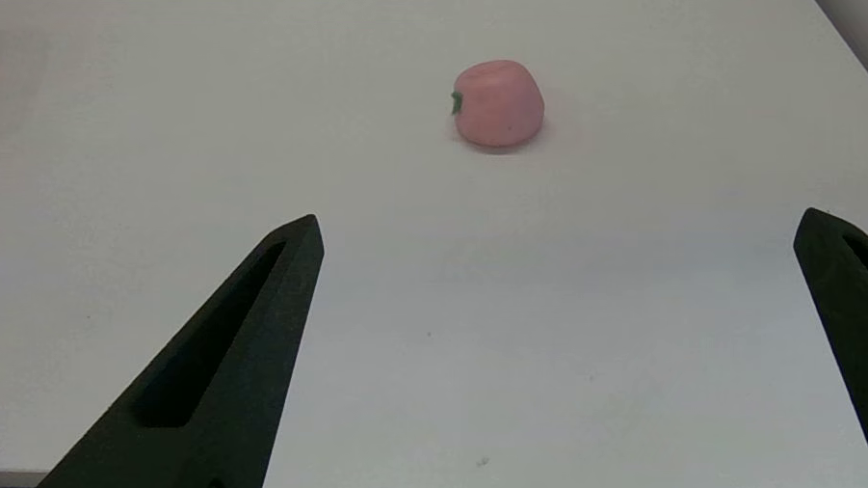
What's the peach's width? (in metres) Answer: The true width of the peach is 0.060 meters.
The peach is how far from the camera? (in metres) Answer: The distance between the lens and the peach is 0.400 meters.
